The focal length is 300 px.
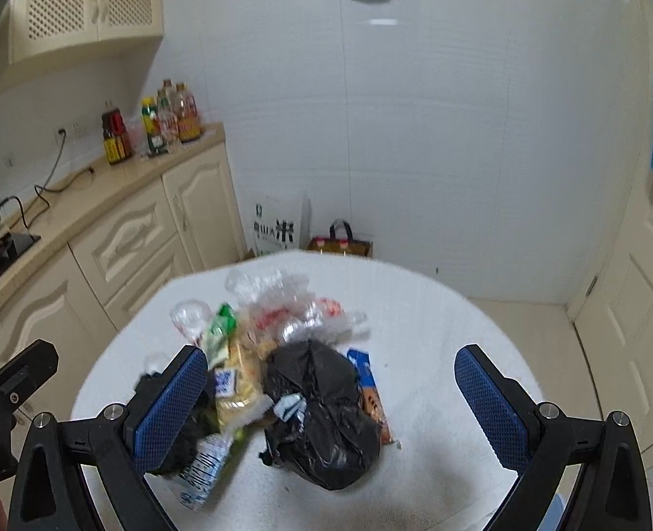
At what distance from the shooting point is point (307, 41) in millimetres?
802

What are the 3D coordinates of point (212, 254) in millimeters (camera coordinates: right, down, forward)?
(-455, -42, 1131)

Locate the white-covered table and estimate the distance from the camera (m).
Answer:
(433, 330), 0.338 m

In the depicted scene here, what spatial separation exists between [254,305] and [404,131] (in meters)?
0.880

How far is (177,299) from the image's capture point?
0.394 meters

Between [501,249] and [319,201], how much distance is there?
787mm

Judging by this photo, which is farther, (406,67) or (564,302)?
(564,302)

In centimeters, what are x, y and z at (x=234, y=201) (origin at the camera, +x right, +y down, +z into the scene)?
(-40.1, -27.7, 123.9)

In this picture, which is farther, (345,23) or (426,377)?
(345,23)

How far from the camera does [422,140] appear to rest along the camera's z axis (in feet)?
3.057

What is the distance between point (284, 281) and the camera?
0.282 meters

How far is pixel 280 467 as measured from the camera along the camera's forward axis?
22.0 centimetres

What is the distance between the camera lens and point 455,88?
792 mm

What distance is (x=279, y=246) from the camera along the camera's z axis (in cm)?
119.2

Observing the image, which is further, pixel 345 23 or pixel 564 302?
pixel 564 302

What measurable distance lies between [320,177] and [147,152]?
697mm

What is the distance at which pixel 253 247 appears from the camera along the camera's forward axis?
1.323m

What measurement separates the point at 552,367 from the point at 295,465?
4.107 ft
